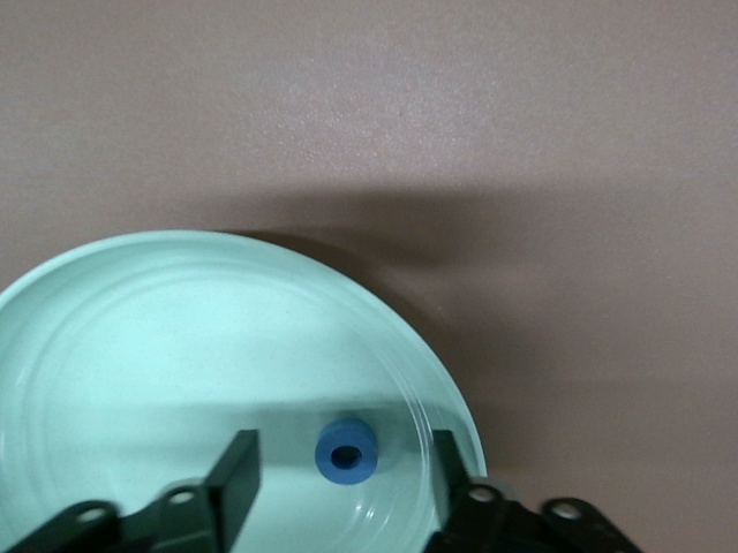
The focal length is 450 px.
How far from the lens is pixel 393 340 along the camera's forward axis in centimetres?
15.4

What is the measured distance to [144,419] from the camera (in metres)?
0.176

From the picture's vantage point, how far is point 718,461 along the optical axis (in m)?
0.177

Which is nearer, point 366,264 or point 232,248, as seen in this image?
point 232,248

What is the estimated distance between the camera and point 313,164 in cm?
15.8

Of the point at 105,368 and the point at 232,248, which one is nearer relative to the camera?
the point at 232,248

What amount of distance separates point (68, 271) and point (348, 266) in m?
0.093

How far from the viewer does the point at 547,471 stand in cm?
18.1

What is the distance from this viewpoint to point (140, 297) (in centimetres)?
15.8

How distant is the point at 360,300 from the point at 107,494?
139 millimetres

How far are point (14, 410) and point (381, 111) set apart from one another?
175 mm

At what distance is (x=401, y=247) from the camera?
164 mm

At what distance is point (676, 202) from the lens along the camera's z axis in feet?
0.511

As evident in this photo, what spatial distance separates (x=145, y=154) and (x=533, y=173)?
5.44 inches

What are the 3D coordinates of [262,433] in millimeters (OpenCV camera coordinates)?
(-44, 60, 176)

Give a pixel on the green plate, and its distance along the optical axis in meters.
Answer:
(172, 345), 0.167 meters

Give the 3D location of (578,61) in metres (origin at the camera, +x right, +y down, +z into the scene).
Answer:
(0.068, -0.073, 0.147)
